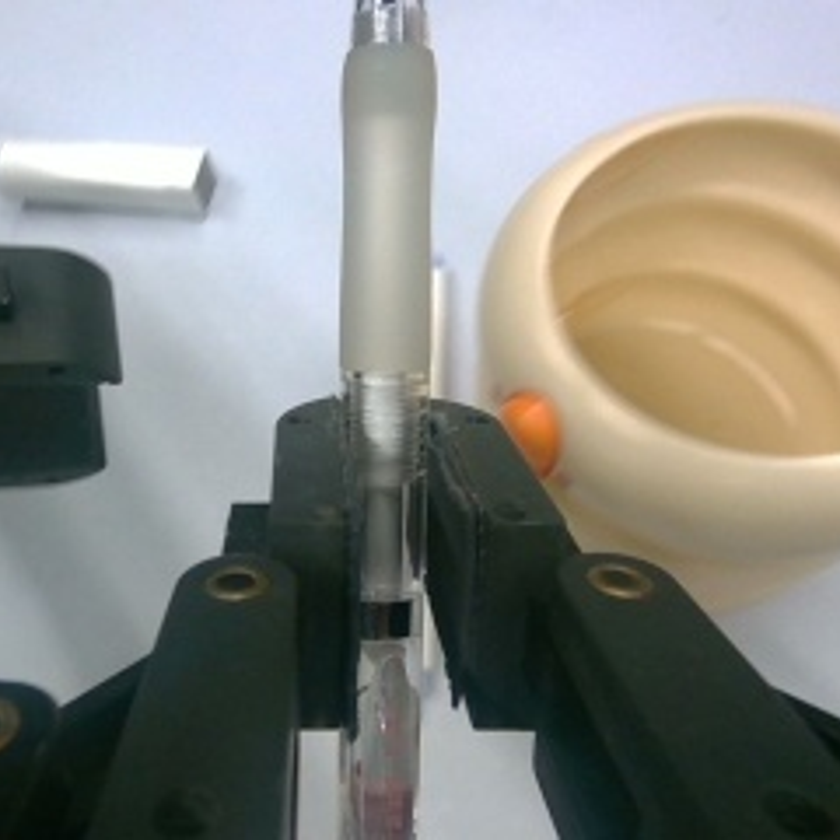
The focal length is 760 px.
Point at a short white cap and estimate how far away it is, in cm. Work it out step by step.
Position in the image: (103, 180)
Endpoints: (101, 212), (107, 143)
Size in pixels = √((107 − 101)² + (212 − 143)²) = 69 px
Actual size ≈ 2.7 cm
Depth = focal length × actual size ÷ size in pixels = 760 × 2.7 ÷ 69 = 29.7 cm
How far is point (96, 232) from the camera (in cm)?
31.0
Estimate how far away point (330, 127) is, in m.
0.307
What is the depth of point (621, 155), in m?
0.166
